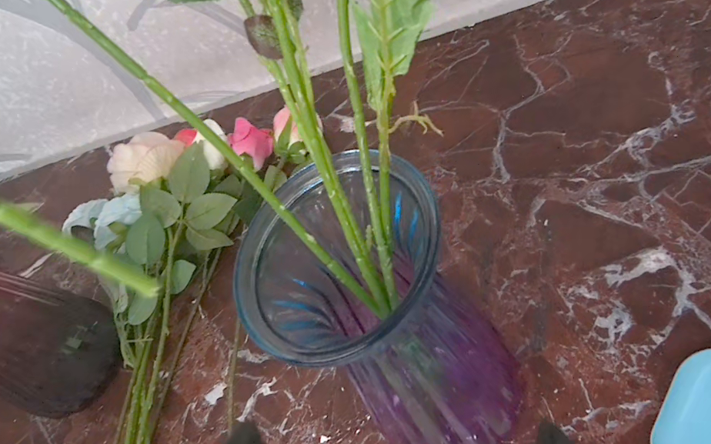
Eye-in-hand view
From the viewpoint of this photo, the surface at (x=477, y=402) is thirty-two centimetres away.
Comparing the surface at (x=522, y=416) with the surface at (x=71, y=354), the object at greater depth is the surface at (x=71, y=354).
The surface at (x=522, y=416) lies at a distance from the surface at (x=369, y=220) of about twenty centimetres.
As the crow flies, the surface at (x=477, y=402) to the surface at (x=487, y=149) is twenty-six centimetres.
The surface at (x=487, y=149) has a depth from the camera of fifty-one centimetres.
